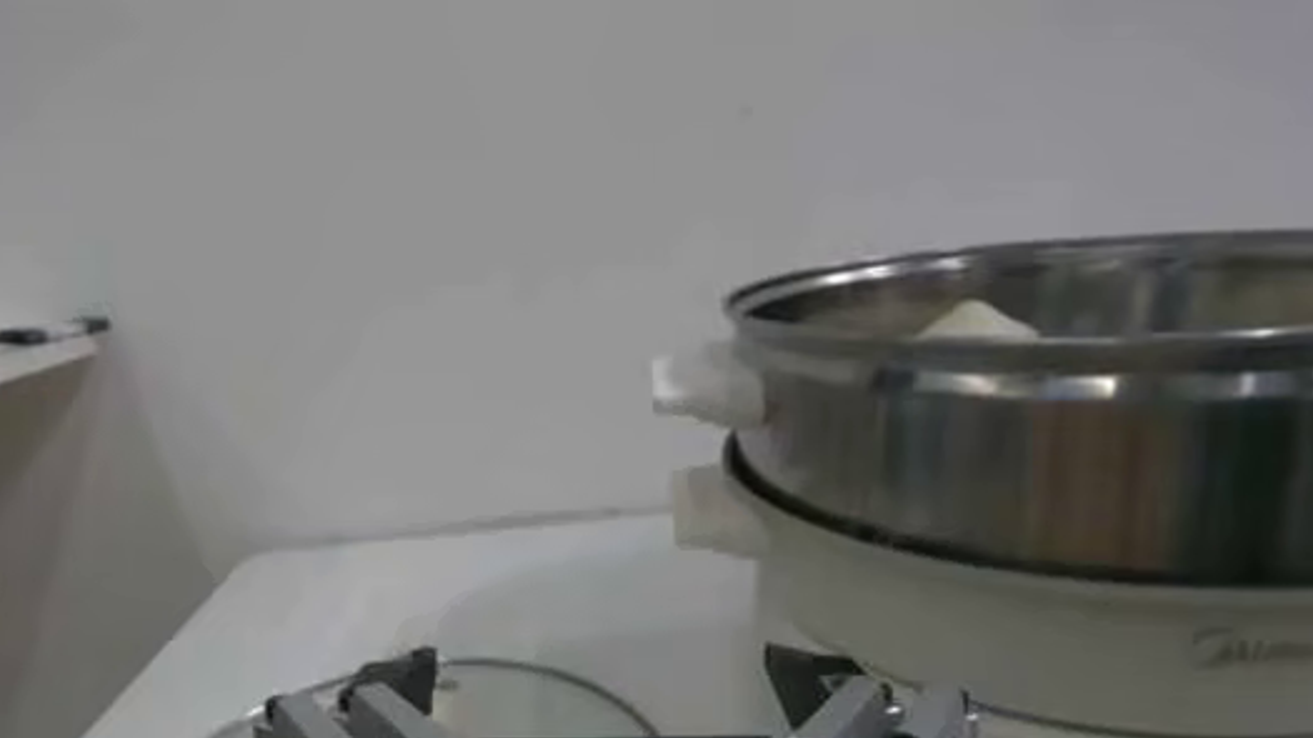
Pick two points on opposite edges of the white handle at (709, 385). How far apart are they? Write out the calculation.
Real size ≈ 4.8 cm
Edge pixels: (653, 385), (761, 385)
Size in the image = 761 - 653 = 108 px
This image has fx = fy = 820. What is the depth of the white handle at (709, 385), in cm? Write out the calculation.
Depth = focal length * real size / size in the image = 820 * 4.8 / 108 = 36.4 cm
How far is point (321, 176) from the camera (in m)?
0.657
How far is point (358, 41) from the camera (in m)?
0.623
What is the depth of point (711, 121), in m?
0.633
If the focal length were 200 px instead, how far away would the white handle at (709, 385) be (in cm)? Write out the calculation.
Depth = focal length * real size / size in the image = 200 * 4.8 / 108 = 8.9 cm
